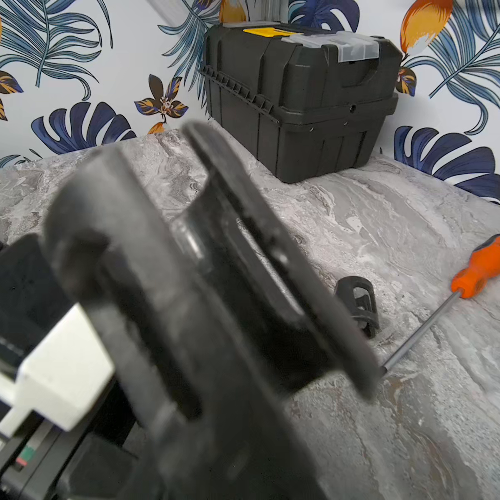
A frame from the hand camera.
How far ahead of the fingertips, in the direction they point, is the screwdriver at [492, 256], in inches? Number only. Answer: 8.3
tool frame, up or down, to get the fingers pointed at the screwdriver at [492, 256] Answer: down
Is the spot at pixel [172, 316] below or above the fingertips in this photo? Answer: above
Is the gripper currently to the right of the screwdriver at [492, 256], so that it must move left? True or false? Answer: false
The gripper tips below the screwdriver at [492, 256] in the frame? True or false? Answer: true
